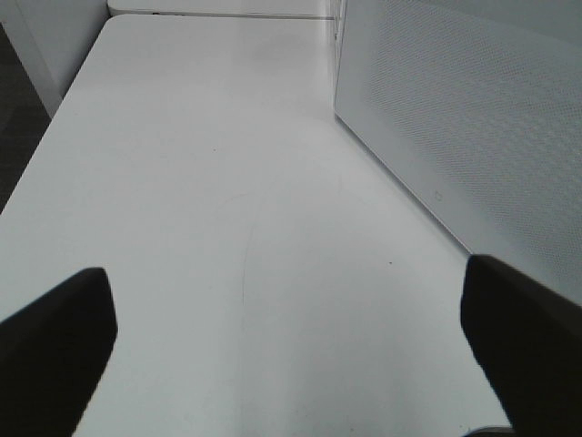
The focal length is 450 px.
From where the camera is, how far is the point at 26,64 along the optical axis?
542mm

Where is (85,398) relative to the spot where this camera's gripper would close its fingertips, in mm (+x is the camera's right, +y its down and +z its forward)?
(-48, 15, -14)

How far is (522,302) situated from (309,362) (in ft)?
0.931

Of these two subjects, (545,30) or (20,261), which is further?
(20,261)

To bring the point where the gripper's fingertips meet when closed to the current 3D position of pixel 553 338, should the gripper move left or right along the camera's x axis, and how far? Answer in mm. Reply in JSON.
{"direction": "right", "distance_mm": 51}

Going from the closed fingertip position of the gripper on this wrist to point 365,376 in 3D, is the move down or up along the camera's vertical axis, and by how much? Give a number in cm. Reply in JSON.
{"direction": "down", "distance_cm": 10.6}

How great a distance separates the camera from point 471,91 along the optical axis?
34.1 centimetres

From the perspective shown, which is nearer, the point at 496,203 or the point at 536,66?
the point at 536,66

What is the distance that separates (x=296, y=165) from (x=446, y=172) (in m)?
0.163

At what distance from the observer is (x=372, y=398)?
34.1cm

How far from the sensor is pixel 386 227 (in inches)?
17.48

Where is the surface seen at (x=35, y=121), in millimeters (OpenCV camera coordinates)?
(-914, -277, 1629)

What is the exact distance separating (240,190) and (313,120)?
0.458 ft

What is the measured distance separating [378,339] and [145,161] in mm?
308

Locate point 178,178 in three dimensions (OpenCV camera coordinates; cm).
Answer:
(-11.9, -2.1, 48.2)

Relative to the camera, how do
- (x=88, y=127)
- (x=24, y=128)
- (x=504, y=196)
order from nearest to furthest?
(x=504, y=196), (x=88, y=127), (x=24, y=128)

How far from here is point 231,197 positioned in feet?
1.530

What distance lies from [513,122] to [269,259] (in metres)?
0.230

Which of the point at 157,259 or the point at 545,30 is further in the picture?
the point at 157,259

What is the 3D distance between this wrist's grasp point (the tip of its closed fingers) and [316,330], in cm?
26.6

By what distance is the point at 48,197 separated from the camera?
1.523 ft

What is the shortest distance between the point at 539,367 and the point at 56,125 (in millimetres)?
564

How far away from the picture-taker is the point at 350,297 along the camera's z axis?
39.4 cm

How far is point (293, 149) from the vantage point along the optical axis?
513 mm

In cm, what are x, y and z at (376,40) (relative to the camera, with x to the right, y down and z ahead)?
(8.1, -14.6, 41.8)

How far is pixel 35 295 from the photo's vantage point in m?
0.392

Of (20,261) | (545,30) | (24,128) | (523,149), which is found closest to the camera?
(545,30)
